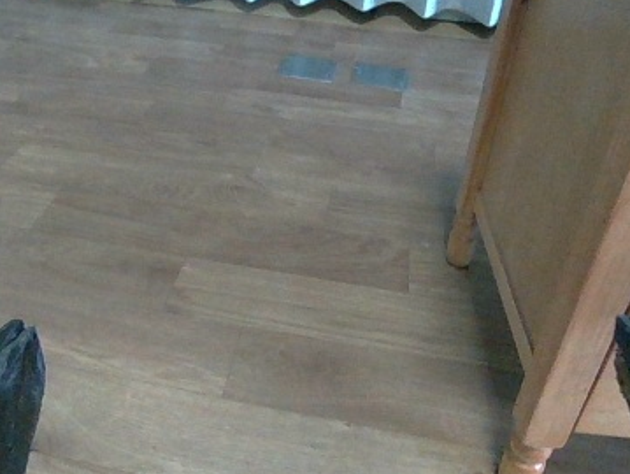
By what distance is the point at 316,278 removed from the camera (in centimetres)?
98.4

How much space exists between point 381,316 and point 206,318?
0.228 meters

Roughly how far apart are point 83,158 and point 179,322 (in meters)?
0.461

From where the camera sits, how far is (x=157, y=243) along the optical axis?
3.350 ft

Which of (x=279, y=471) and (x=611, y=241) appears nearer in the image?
(x=611, y=241)

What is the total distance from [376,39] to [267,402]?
4.041 feet

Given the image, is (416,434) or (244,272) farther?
(244,272)

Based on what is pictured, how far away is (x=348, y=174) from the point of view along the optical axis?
4.022 ft

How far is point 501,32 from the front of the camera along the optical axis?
0.830 meters

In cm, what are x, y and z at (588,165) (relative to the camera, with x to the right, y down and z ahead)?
(21.4, -5.6, 56.8)

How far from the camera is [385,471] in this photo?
731 mm

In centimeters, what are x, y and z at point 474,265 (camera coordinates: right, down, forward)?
(22.8, 4.1, 103.8)

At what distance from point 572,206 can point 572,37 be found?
149 mm

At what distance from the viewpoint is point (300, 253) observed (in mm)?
1027

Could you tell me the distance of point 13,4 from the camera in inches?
73.19

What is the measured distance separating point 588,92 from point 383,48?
1.227 m

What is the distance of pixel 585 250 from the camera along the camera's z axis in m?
0.547

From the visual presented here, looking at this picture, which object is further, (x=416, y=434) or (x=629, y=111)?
(x=416, y=434)

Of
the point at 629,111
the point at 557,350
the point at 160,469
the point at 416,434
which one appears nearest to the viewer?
the point at 629,111

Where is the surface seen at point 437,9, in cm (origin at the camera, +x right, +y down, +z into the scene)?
(33.9, -63.3, 196.0)

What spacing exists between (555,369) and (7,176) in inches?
35.90

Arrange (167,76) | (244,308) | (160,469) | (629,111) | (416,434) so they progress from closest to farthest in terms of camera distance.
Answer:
1. (629,111)
2. (160,469)
3. (416,434)
4. (244,308)
5. (167,76)

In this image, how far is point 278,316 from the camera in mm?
913
